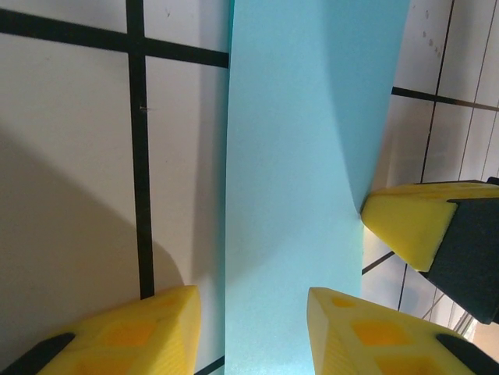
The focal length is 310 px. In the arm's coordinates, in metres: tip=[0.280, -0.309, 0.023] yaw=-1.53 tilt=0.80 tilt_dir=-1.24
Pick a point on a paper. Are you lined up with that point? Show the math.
Paper: at (304, 156)
Where the gripper would land if it went straight down: (226, 285)
Gap right in the picture: about 0.039 m
Gap up in the picture: about 0.038 m
Picture right, in the arm's axes = (cos(yaw), sin(yaw)) = (cos(-1.53), sin(-1.53)) = (0.041, -0.999)
Picture up, in the arm's axes = (-sin(yaw), cos(yaw)) = (0.999, 0.041)
Move = gap right * picture right + gap up * picture up = 0.039 * (0.041, -0.999) + 0.038 * (0.999, 0.041) = (0.040, -0.037) m
Target = tip + move = (0.280, -0.309) + (0.040, -0.037) = (0.320, -0.346) m
Length of the move = sqrt(0.040^2 + (-0.037)^2) = 0.054 m
Lined up (within 0.02 m)? 0.054 >= 0.02, so no
